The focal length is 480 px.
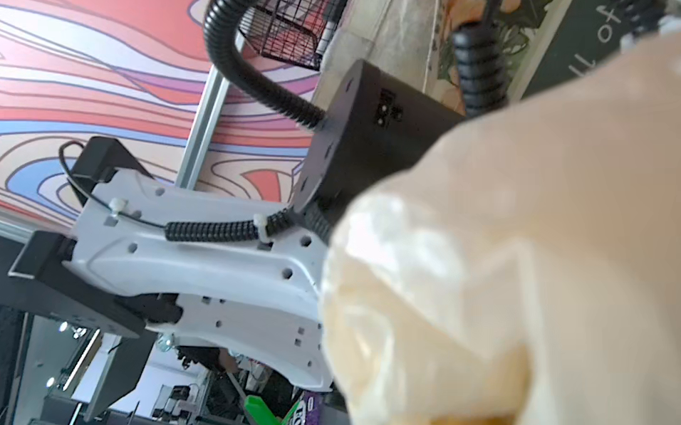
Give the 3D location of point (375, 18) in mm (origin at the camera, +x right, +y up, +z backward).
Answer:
(32, 160, -408)

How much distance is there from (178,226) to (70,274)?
0.246 feet

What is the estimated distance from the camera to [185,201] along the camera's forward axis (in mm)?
302

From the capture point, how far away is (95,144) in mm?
321

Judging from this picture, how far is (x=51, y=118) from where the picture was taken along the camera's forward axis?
76.5 centimetres

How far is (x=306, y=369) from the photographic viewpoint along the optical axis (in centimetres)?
47.2

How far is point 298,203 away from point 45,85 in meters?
0.71

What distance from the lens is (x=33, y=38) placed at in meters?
0.70

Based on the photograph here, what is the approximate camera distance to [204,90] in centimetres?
72.4

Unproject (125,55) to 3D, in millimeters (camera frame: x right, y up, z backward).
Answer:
(-298, 211, -709)

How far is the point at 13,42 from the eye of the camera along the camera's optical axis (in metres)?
0.71

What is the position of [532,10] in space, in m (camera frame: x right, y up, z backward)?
(0.124, 0.122, -0.288)

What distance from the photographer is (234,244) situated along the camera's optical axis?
27.6cm

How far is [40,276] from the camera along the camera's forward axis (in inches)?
11.43
